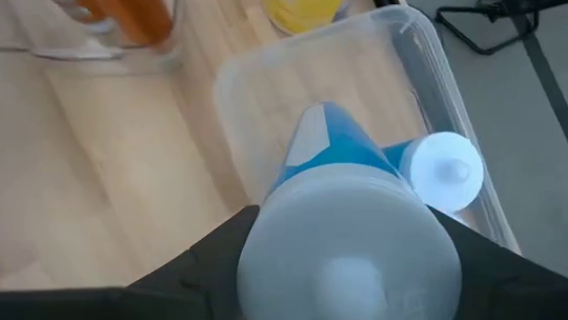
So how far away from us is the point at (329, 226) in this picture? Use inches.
The camera is 2.7 in from the point at (329, 226).

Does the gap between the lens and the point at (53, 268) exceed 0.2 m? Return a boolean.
true

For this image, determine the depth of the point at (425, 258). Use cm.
Around 6.9 cm.

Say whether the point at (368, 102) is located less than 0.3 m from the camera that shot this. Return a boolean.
false

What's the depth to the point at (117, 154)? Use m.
Somewhere near 0.387 m.

